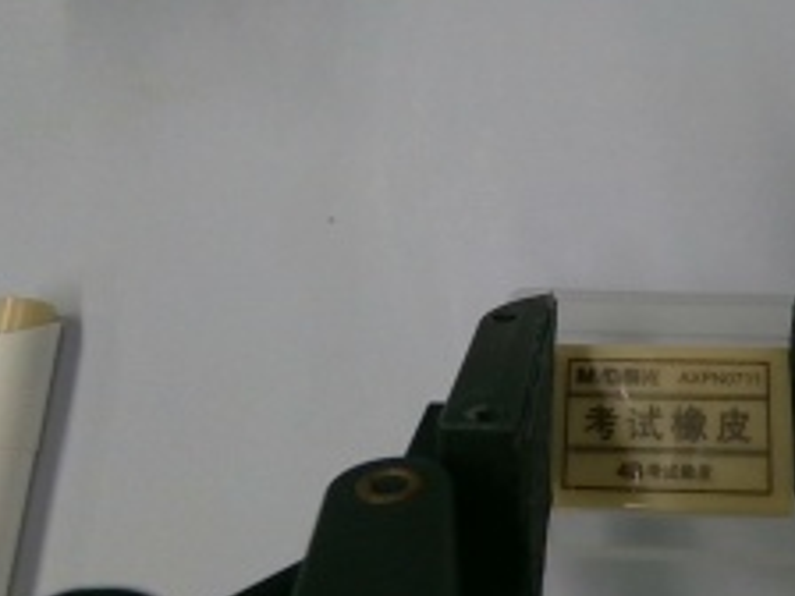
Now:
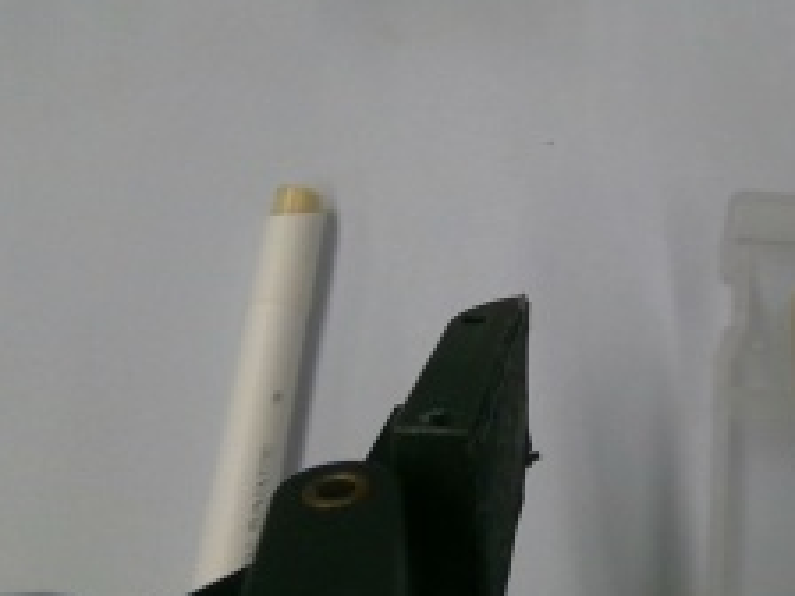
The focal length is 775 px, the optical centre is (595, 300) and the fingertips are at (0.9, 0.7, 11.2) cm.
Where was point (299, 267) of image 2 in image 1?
[19, 400]
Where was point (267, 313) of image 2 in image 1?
out of view
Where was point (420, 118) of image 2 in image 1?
[180, 199]
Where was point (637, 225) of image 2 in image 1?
[429, 323]
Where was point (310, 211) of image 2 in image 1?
[37, 325]
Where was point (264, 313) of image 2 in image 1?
out of view
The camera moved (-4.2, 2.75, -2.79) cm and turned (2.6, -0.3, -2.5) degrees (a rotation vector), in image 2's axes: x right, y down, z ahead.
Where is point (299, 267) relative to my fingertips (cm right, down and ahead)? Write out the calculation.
Match in image 1: (19, 400)
Lens distortion: small
With the camera's turn undone = (19, 400) rotated by (-2.6, 0.3, 2.5) degrees = (17, 410)
Disparity in x = 17 - 299 = -282 px
Pixels from centre = 17 - 595 = -578 px
Depth = (focal length × move right - pixels from centre × move ahead) / disparity = (775 × (-4.2) - (-578) × (-2.79)) / (-282) = (-3255 - 1612.62) / (-282) = -4867.62 / (-282) = 17.3 cm
Right of the camera = (x - centre x) × depth / focal length = (299 - 595) × 17.3 / 775 = -6.6 cm
Down from the camera = (y - centre y) × depth / focal length = (267 - 300) × 17.3 / 775 = -0.7 cm
Offset = (right, down, depth) - fingertips = (-6.6, -0.7, 17.3) - (0.9, 0.7, 11.2) = (-7.5, -1.4, 6.1) cm
Between the fingers? no
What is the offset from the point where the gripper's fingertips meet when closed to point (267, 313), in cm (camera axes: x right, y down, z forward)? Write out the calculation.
Match in image 1: out of view, so can't triangulate
Depth ≈ 16.3 cm
Right of the camera = (x - centre x) × depth / focal length = (267 - 595) × 16.3 / 775 = -6.9 cm
Down from the camera = (y - centre y) × depth / focal length = (313 - 300) × 16.3 / 775 = 0.3 cm
Offset = (right, down, depth) - fingertips = (-6.9, 0.3, 16.3) - (0.9, 0.7, 11.2) = (-7.8, -0.4, 5.1) cm
Between the fingers? no
